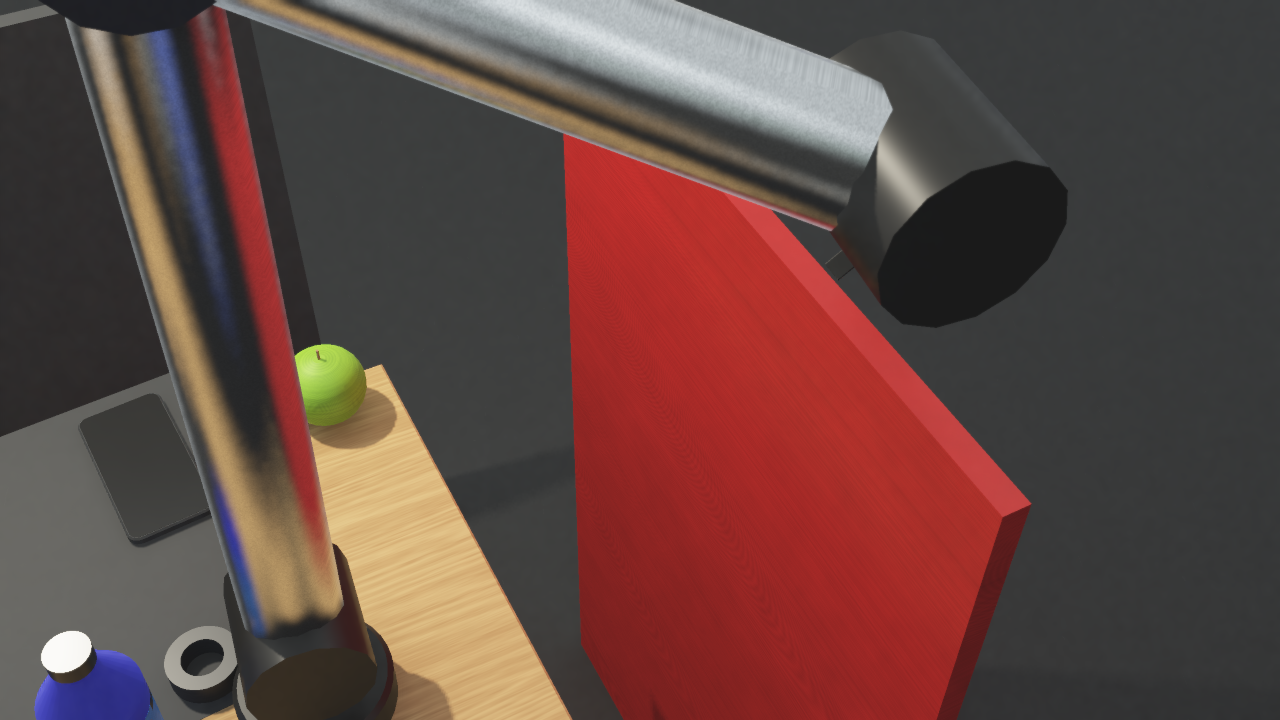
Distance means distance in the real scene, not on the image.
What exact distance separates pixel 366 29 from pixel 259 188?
160mm

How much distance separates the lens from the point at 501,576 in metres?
1.891

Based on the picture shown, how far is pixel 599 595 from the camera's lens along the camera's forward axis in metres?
1.649

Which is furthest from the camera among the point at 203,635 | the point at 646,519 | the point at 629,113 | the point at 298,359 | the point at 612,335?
the point at 646,519

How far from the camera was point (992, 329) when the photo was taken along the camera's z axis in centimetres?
222.5

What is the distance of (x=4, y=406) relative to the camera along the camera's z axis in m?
1.556

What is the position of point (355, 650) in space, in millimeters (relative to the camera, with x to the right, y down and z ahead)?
(-190, 194, 939)

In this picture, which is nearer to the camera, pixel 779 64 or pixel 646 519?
pixel 779 64

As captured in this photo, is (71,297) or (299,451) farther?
(71,297)

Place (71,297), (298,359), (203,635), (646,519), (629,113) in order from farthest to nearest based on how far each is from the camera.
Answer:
1. (71,297)
2. (646,519)
3. (298,359)
4. (203,635)
5. (629,113)

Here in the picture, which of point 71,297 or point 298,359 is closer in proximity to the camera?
point 298,359

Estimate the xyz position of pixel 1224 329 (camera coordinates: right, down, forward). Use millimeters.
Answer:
(927, -48, 2231)

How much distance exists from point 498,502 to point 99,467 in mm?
834

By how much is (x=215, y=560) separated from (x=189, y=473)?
92 millimetres

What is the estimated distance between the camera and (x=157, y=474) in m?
1.188

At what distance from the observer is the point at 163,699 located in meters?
1.051

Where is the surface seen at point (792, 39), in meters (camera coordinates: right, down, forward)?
(0.301, -0.632, 2.776)

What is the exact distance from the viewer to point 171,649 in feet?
3.474

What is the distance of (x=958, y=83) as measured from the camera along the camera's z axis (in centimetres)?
59.5

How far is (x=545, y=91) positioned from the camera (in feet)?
1.887

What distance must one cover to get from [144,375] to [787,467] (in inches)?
35.61

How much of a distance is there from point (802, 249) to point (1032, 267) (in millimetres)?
329

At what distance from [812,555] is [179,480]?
0.537m
